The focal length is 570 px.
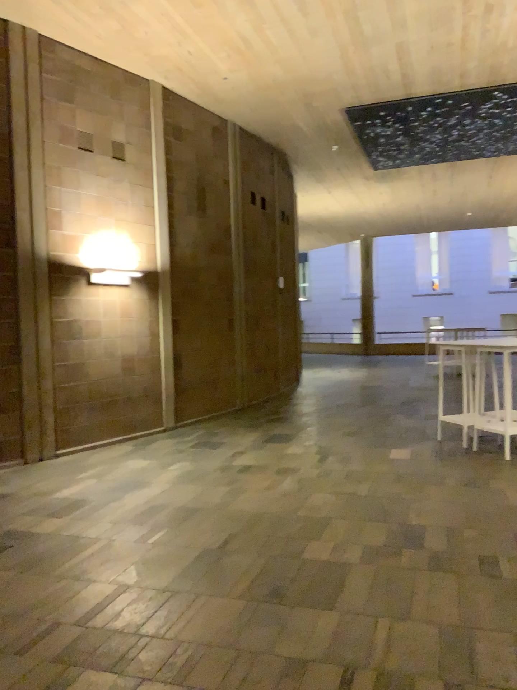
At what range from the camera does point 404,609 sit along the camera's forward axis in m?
2.86

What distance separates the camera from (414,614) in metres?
2.81

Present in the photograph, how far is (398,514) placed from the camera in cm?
419

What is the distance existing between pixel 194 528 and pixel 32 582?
113 centimetres

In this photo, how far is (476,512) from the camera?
419 cm

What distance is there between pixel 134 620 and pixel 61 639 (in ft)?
1.13

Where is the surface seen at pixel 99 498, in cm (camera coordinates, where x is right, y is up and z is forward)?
(-132, -135, 481)

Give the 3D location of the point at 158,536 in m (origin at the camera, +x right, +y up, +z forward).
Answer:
(-0.67, -1.36, 3.93)

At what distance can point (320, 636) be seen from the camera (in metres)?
2.65

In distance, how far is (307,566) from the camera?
3.39 metres

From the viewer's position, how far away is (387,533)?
12.6ft

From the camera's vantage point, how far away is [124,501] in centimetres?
471

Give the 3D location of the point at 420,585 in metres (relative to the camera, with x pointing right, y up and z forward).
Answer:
(0.88, -1.34, 3.11)

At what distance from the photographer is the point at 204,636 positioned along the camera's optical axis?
2678mm
